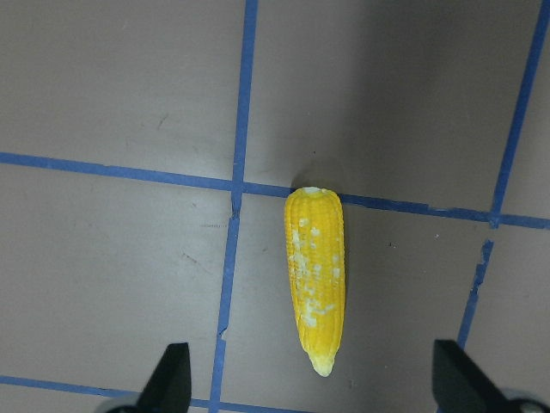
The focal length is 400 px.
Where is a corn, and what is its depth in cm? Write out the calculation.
Position in the image: (314, 219)
Opposite edges: (289, 283), (343, 279)
Apparent span = √((343 − 289)² + (283 − 279)²) = 54 px
Real span ≈ 4.6 cm
Distance = focal length × real span / apparent span = 400 × 4.6 / 54 = 34.1 cm
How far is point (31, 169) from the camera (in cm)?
35.3
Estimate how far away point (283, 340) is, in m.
0.398
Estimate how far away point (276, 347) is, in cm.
40.0
